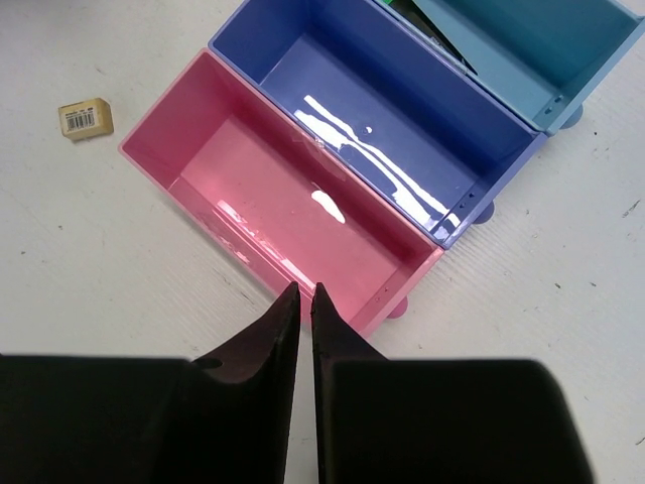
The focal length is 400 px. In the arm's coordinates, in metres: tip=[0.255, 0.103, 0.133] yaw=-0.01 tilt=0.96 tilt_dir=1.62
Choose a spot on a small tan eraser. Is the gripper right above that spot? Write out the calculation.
Small tan eraser: at (86, 118)
Going straight down, the gripper lands at: (329, 285)
Error right in the image ≈ -0.174 m
Error up in the image ≈ 0.117 m
Image right, in the arm's axes = (cos(yaw), sin(yaw)) = (cos(-0.01), sin(-0.01)) = (1.000, -0.010)
Image up, in the arm's axes = (-sin(yaw), cos(yaw)) = (0.010, 1.000)
Move = error right × image right + error up × image up = -0.174 × (1.000, -0.010) + 0.117 × (0.010, 1.000) = (-0.173, 0.119) m
New position = tip + move = (0.255, 0.103) + (-0.173, 0.119) = (0.082, 0.222) m
Distance to move = √((-0.173)² + 0.119²) = 0.210 m
Lined up (within 0.02 m)? 0.210 ≥ 0.02, so no
